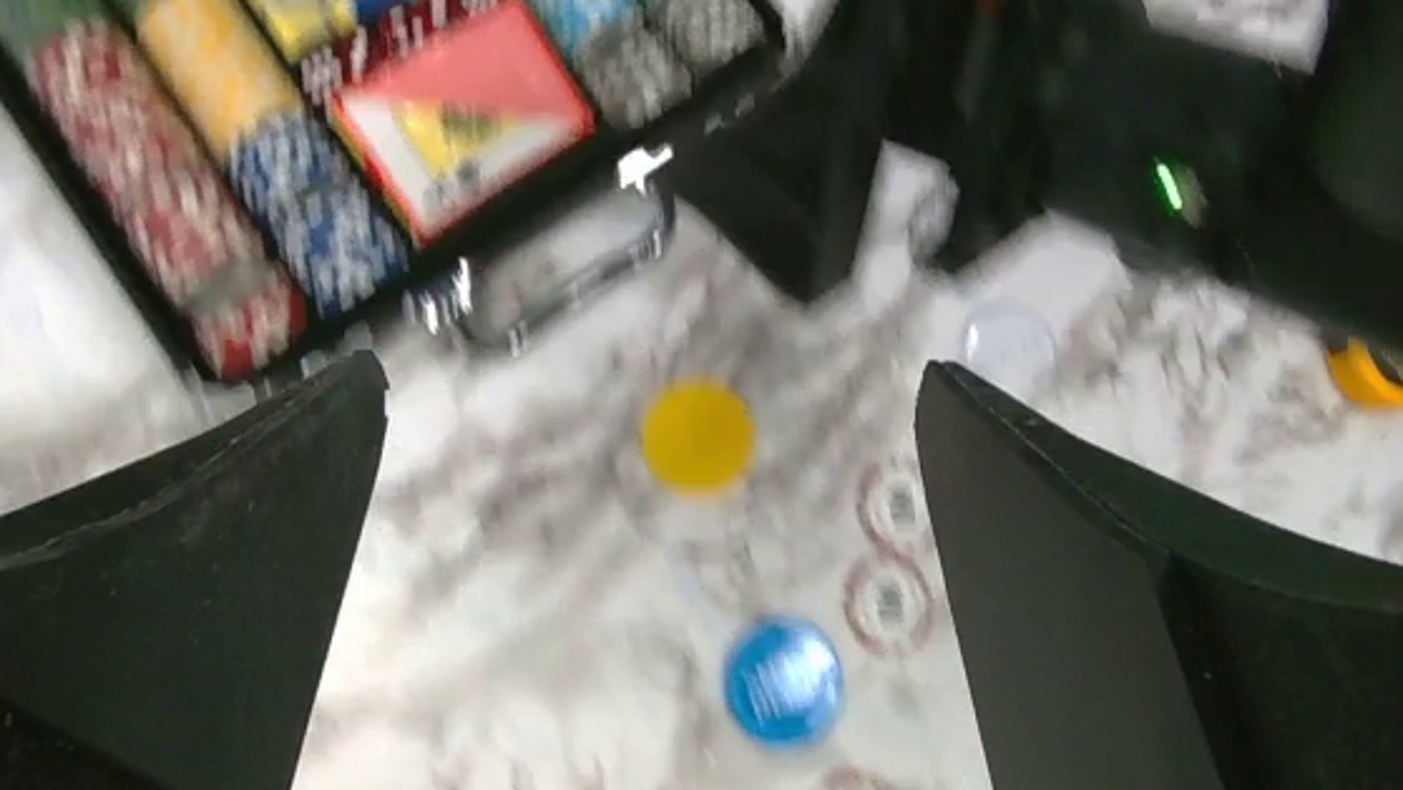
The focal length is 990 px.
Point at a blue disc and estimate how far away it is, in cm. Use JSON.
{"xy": [780, 675], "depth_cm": 41.3}
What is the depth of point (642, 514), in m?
0.421
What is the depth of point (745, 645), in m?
0.413
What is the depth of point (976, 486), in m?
0.120
